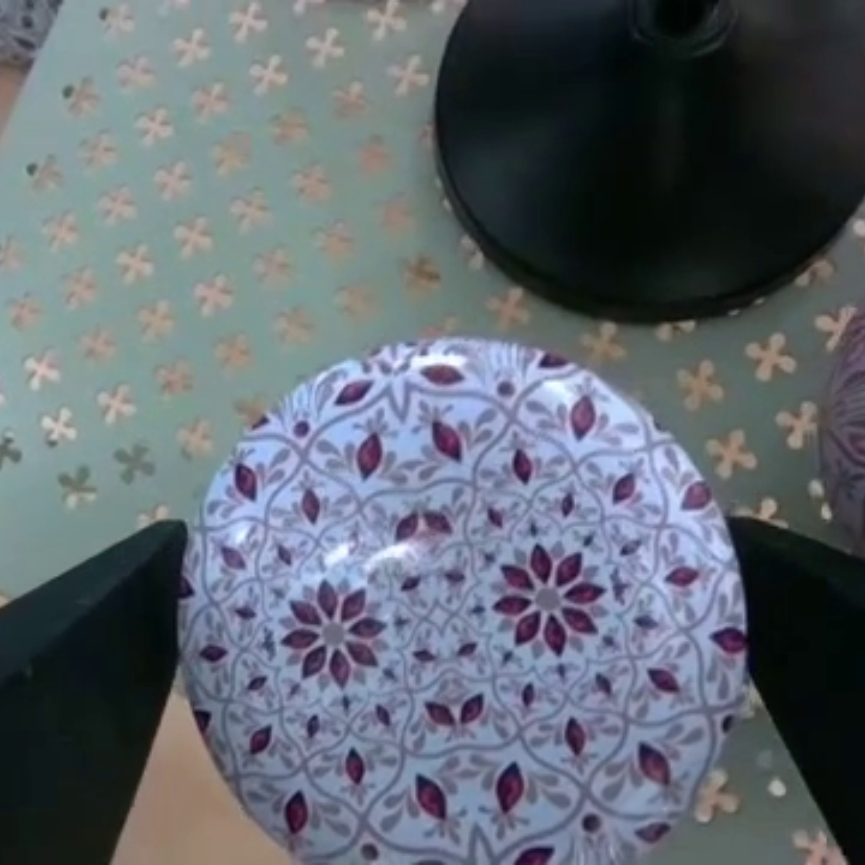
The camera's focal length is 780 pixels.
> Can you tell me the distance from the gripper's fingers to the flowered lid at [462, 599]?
about 2.9 cm
